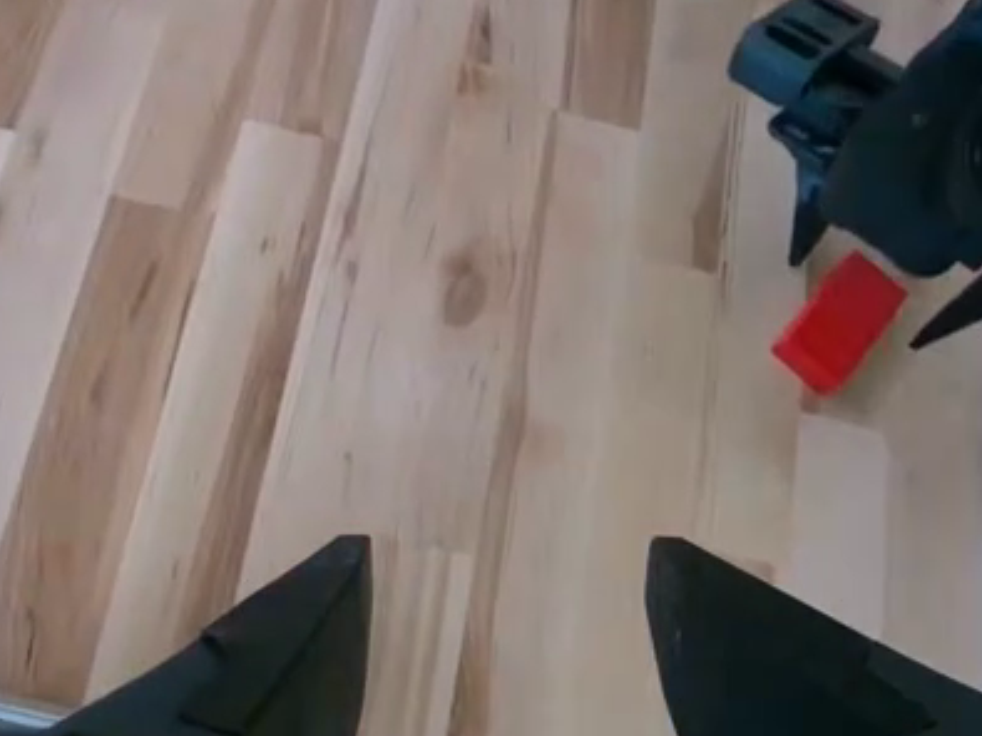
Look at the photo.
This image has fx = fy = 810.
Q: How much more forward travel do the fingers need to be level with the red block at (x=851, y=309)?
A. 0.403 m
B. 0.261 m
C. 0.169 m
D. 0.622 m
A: B. 0.261 m
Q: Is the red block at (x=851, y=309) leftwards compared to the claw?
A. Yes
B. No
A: B. No
